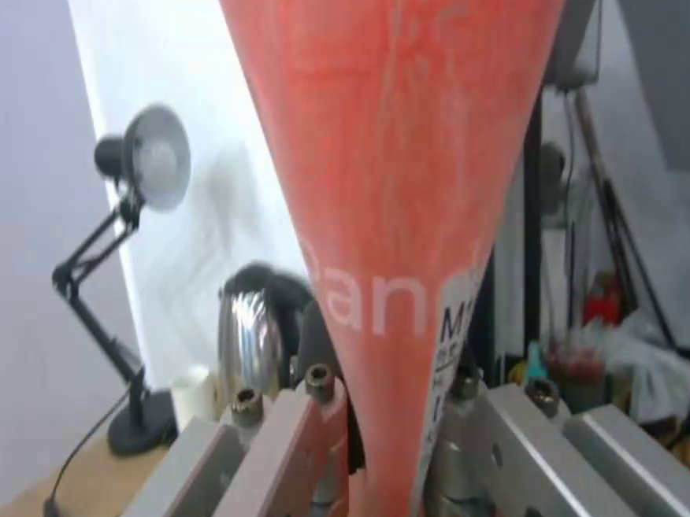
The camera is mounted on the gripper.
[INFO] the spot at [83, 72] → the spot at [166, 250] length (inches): 16.1
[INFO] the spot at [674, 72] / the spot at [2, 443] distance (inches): 76.7
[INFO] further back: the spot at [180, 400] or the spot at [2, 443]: spot at [2, 443]
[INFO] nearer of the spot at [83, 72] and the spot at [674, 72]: spot at [83, 72]
